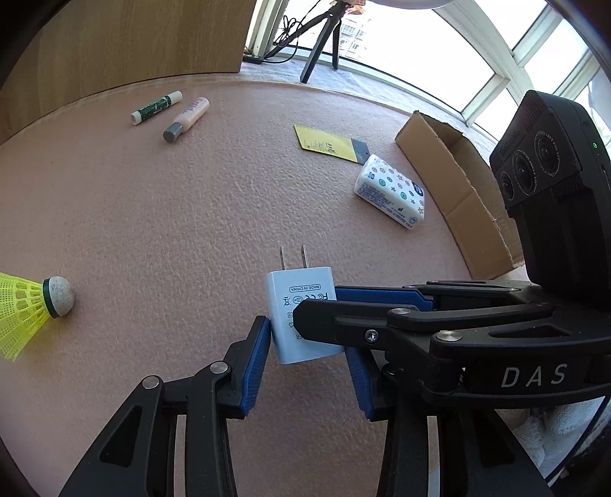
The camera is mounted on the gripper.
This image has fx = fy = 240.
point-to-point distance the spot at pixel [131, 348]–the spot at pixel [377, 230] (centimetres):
22.3
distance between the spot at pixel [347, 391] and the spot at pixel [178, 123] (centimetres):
27.5
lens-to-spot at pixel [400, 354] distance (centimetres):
6.6
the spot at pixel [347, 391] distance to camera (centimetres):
14.4
